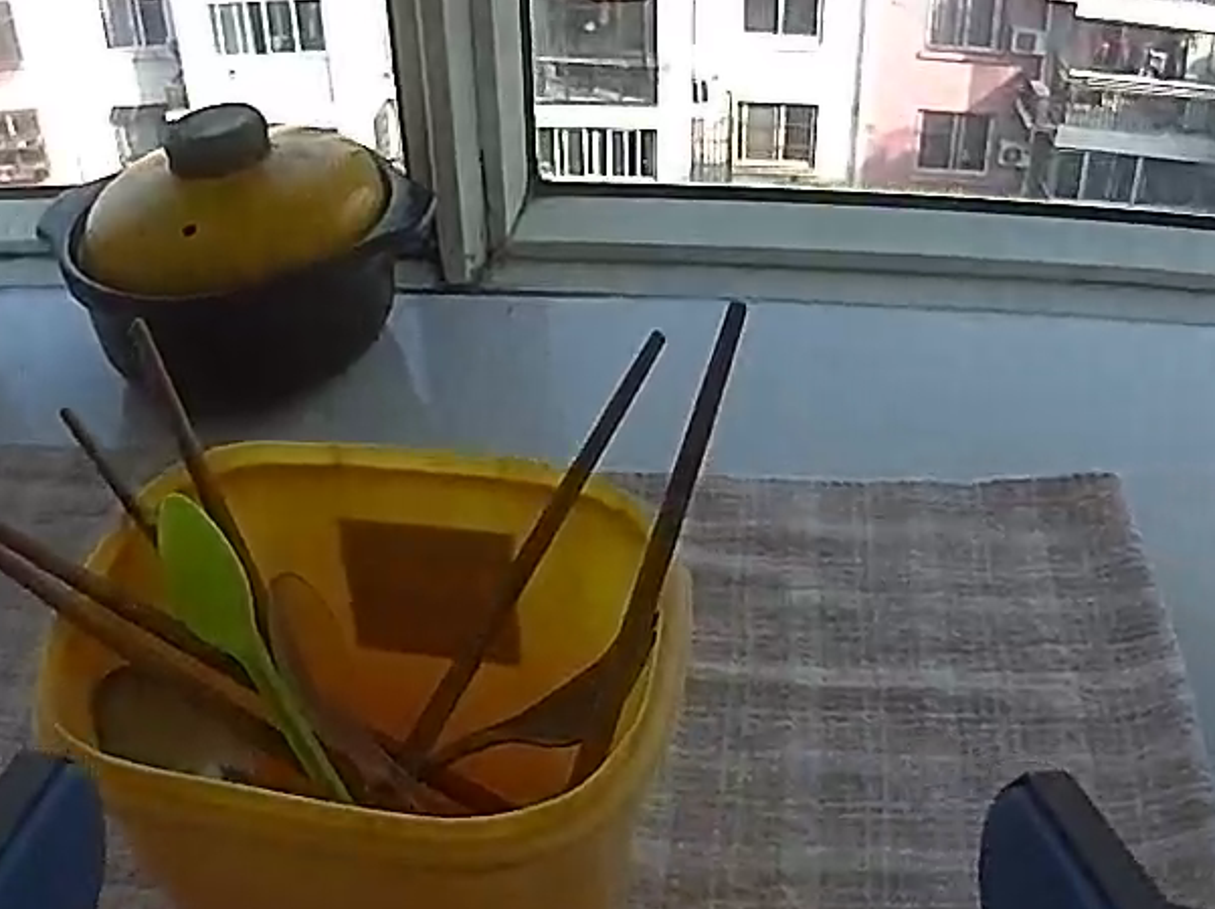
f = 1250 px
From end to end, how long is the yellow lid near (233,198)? It measures roughly 14.3 cm.
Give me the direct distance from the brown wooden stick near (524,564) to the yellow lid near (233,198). Approximately 29.4 cm.
